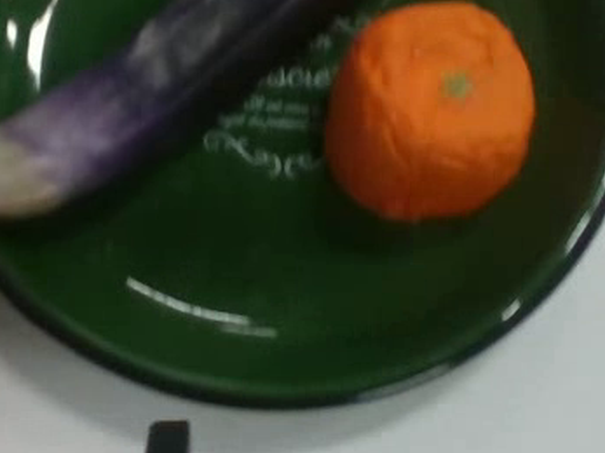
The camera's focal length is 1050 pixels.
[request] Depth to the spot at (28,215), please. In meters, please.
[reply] The camera is 0.300 m from the spot at (28,215).
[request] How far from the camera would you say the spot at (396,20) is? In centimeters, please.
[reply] Close to 31.3 cm.
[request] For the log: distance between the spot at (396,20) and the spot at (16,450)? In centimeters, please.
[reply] Approximately 17.4 cm.
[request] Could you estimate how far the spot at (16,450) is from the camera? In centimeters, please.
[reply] It's about 32.1 cm away.
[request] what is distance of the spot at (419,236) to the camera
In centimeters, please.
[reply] It's 34.2 cm away.
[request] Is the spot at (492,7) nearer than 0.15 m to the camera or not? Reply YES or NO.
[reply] NO
